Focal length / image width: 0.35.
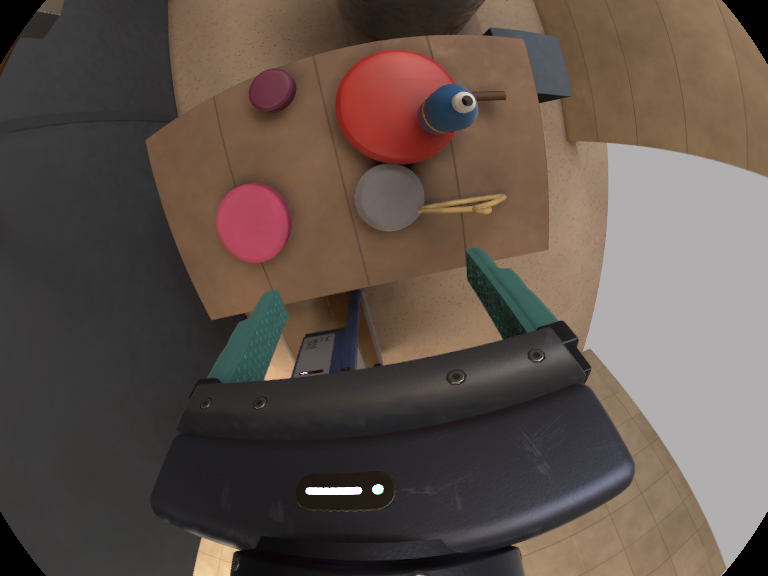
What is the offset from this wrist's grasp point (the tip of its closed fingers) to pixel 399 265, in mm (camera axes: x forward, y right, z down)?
(490, 45, -52)

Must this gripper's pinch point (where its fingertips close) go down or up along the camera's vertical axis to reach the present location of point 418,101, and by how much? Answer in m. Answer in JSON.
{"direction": "up", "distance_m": 0.364}

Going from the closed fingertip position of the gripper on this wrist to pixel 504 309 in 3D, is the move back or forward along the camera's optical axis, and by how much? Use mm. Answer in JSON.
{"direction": "back", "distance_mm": 53}

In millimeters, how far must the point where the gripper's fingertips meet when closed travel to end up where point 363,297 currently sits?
1262

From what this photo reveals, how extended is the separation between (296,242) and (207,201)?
26.0 centimetres

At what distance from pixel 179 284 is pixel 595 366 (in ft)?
9.925

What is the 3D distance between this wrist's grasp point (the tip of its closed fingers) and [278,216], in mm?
470

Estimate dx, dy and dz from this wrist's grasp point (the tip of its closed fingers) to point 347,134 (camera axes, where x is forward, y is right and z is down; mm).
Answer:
(317, -65, -303)

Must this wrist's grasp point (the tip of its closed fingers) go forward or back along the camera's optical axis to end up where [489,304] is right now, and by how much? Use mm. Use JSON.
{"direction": "back", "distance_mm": 36}

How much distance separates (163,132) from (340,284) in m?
0.640

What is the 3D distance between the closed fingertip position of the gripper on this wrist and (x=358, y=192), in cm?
42.9

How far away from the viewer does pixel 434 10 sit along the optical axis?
1.939 feet

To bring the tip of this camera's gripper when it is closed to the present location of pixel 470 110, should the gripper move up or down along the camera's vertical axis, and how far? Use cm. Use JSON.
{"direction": "up", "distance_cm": 23.4}

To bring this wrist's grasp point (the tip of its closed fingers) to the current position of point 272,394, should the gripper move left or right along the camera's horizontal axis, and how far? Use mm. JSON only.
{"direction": "left", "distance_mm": 22}

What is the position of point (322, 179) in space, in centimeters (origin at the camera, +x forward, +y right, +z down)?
(54.0, -13.4, -23.6)

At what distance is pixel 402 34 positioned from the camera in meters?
0.817

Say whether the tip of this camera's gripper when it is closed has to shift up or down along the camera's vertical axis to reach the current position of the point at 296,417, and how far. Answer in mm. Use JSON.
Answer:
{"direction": "down", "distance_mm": 33}

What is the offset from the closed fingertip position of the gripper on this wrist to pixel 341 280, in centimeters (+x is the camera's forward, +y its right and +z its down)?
(50.1, -9.7, -1.6)

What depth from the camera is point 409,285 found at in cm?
156.7

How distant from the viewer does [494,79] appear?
1.443ft
